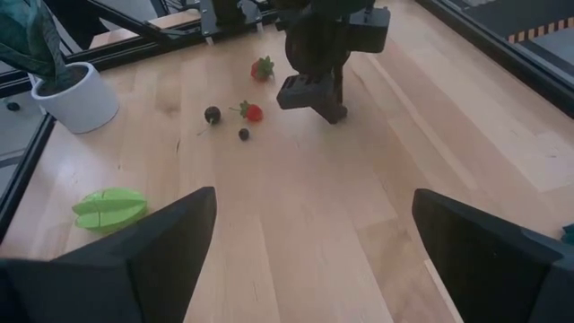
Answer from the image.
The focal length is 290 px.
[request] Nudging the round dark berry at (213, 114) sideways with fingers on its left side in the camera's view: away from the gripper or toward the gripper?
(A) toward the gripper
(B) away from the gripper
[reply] (A)
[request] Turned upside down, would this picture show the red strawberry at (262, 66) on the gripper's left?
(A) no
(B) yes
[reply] (A)
